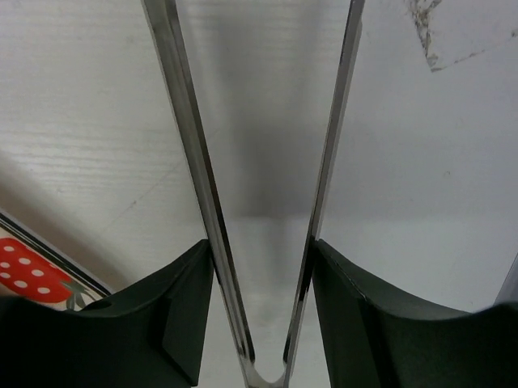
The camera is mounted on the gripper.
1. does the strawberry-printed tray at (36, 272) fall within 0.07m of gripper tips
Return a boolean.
False
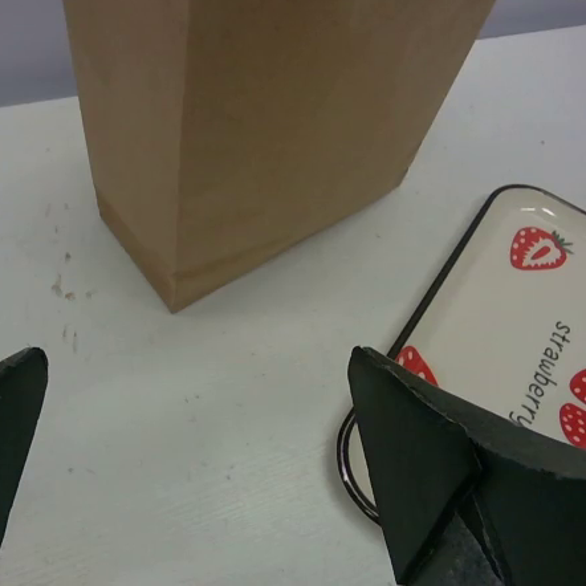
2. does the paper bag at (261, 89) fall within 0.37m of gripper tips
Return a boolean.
True
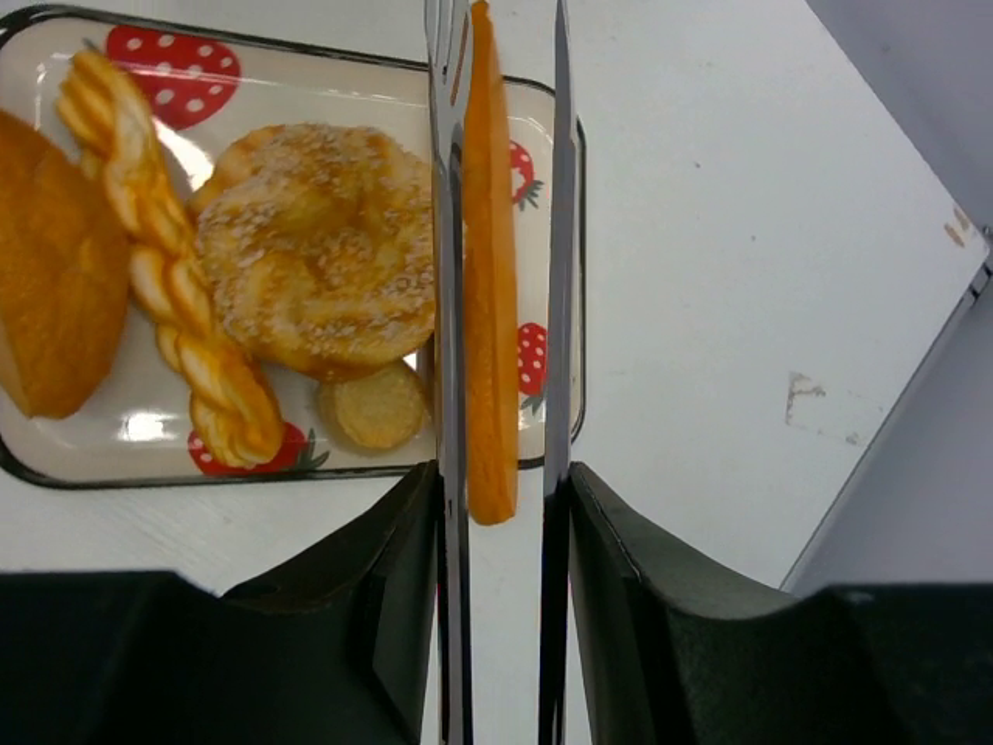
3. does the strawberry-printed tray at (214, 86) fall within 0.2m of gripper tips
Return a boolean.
False
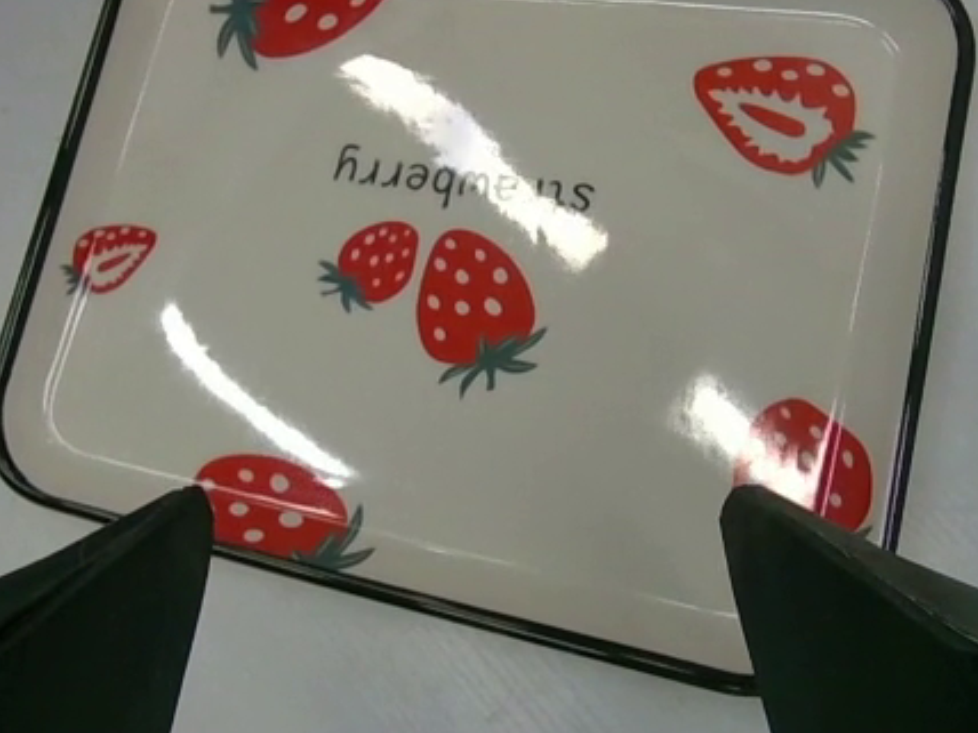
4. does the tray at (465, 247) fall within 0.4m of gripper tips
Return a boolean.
True
